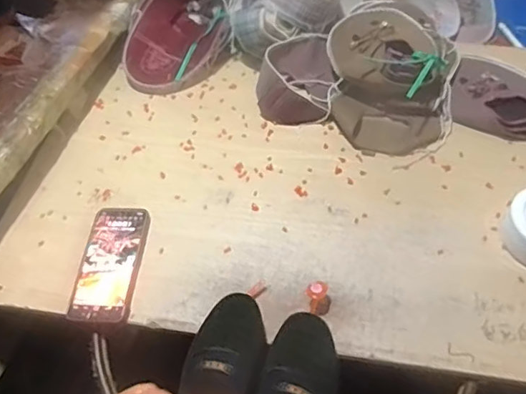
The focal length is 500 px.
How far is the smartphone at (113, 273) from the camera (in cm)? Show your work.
Edge pixels: (123, 208), (96, 323)
True size across the line of sight ≈ 16.1 cm
Size in pixels = sqrt((123 - 96)^2 + (323 - 208)^2) = 118 px
Distance = focal length * true size / size in pixels = 500 * 16.1 / 118 = 68.2 cm
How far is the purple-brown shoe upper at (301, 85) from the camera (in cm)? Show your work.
Edge pixels: (296, 36), (296, 126)
True size across the line of sight ≈ 15.1 cm
Size in pixels = 126 - 36 = 90 px
Distance = focal length * true size / size in pixels = 500 * 15.1 / 90 = 83.9 cm
